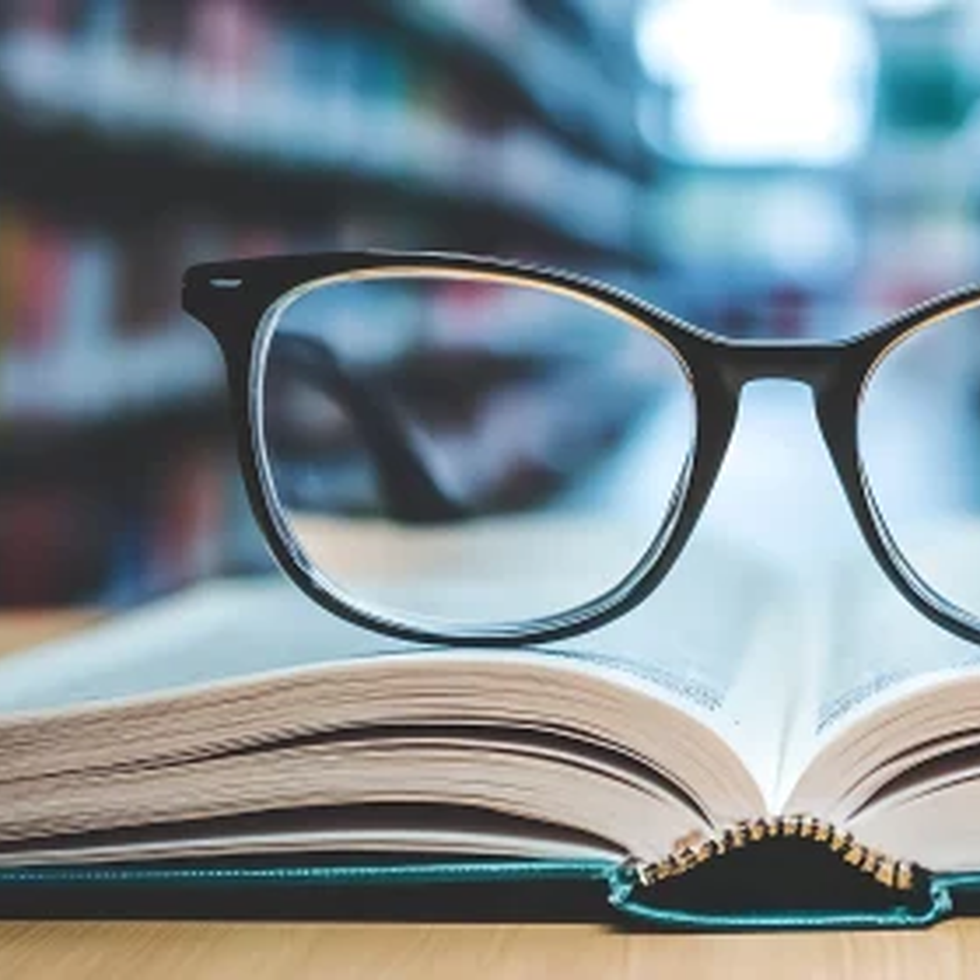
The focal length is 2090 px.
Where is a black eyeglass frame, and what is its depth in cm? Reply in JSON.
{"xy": [719, 411], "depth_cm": 24.8}
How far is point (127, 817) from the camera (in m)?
0.21
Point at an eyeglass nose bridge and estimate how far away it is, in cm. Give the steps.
Position in the image: (782, 362)
Opposite edges: (715, 362), (848, 362)
Apparent size = 848 − 715 = 133 px
Physical size ≈ 1.6 cm
Distance from the camera = focal length × physical size ÷ apparent size = 2090 × 1.6 ÷ 133 = 25.1 cm
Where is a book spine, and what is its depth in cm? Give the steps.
Position in the image: (771, 831)
Opposite edges: (631, 862), (915, 866)
Apparent size = √((915 − 631)² + (866 − 862)²) = 284 px
Physical size ≈ 2.9 cm
Distance from the camera = focal length × physical size ÷ apparent size = 2090 × 2.9 ÷ 284 = 21.3 cm
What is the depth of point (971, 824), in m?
0.22
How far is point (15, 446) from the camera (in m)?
0.47
